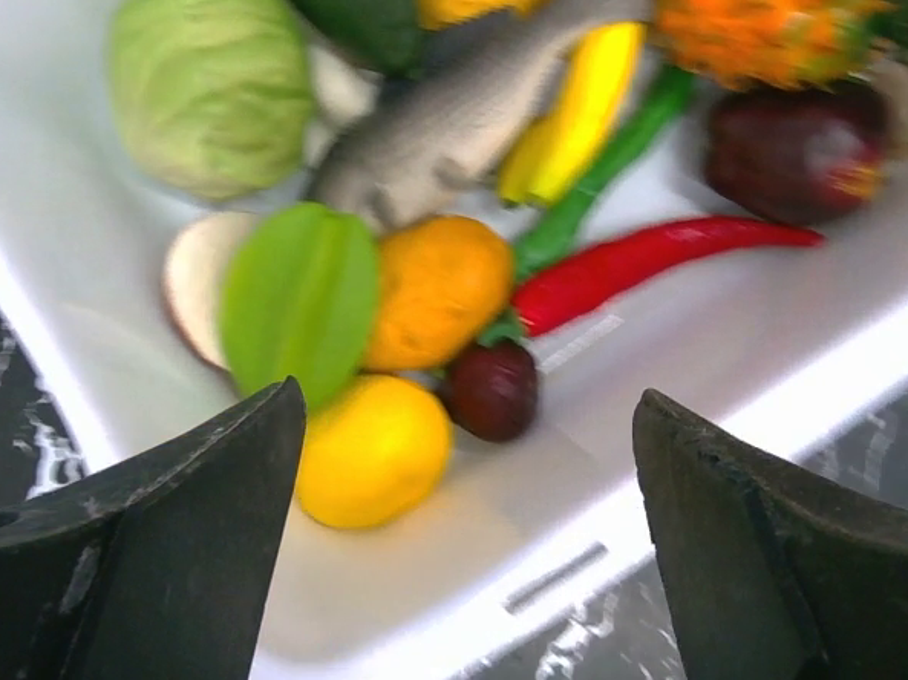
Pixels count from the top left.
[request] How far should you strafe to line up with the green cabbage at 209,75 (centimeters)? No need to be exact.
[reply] My estimate is 10cm to the left.
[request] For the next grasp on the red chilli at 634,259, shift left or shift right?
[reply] Hmm, right.
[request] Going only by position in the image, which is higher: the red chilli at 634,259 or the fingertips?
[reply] The red chilli at 634,259 is higher in the image.
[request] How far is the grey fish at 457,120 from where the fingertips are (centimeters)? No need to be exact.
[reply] The grey fish at 457,120 is 18cm away.
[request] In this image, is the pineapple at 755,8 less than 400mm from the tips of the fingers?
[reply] Yes.
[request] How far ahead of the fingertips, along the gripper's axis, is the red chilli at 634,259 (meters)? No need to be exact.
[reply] It's 0.15m.
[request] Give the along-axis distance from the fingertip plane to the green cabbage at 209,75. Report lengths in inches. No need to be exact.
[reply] About 6in along the axis.
